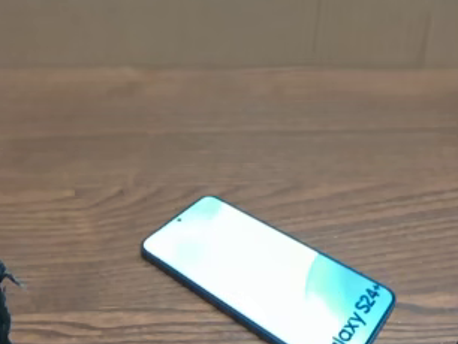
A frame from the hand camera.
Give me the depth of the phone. 294 millimeters
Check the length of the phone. 156 millimeters
